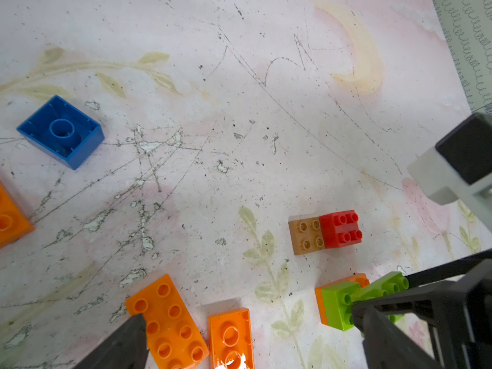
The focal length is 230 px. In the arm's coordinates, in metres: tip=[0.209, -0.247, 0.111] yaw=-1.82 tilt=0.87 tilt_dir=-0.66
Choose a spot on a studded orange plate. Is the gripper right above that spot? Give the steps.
Studded orange plate: at (178, 349)
Where the gripper would land: (203, 303)
Error right in the image ~ -0.017 m
Error up in the image ~ -0.026 m
Image right, in the arm's axes = (cos(yaw), sin(yaw)) = (cos(-1.82), sin(-1.82)) = (-0.247, -0.969)
Image up, in the arm's axes = (-sin(yaw), cos(yaw)) = (0.969, -0.247)
Move = error right * image right + error up * image up = -0.017 * (-0.247, -0.969) + (-0.026) * (0.969, -0.247) = (-0.021, 0.023) m
New position = tip + move = (0.209, -0.247) + (-0.021, 0.023) = (0.188, -0.224) m
Distance to move = sqrt((-0.021)**2 + 0.023**2) = 0.031 m
Lined up (within 0.02 m)? 0.031 >= 0.02, so no
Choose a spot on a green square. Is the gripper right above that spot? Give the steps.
Green square: at (336, 294)
Where the gripper would land: (203, 303)
Error right in the image ~ 0.113 m
Error up in the image ~ 0.004 m
Image right, in the arm's axes = (cos(yaw), sin(yaw)) = (cos(-1.82), sin(-1.82)) = (-0.247, -0.969)
Image up, in the arm's axes = (-sin(yaw), cos(yaw)) = (0.969, -0.247)
Move = error right * image right + error up * image up = 0.113 * (-0.247, -0.969) + 0.004 * (0.969, -0.247) = (-0.024, -0.110) m
New position = tip + move = (0.209, -0.247) + (-0.024, -0.110) = (0.185, -0.357) m
Distance to move = sqrt((-0.024)**2 + (-0.110)**2) = 0.113 m
Lined up (within 0.02 m)? 0.113 >= 0.02, so no
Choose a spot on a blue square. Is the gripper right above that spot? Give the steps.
Blue square: at (58, 129)
Where the gripper would land: (203, 303)
Error right in the image ~ -0.108 m
Error up in the image ~ 0.108 m
Image right, in the arm's axes = (cos(yaw), sin(yaw)) = (cos(-1.82), sin(-1.82)) = (-0.247, -0.969)
Image up, in the arm's axes = (-sin(yaw), cos(yaw)) = (0.969, -0.247)
Move = error right * image right + error up * image up = -0.108 * (-0.247, -0.969) + 0.108 * (0.969, -0.247) = (0.131, 0.078) m
New position = tip + move = (0.209, -0.247) + (0.131, 0.078) = (0.340, -0.169) m
Distance to move = sqrt(0.131**2 + 0.078**2) = 0.152 m
Lined up (within 0.02 m)? 0.152 >= 0.02, so no
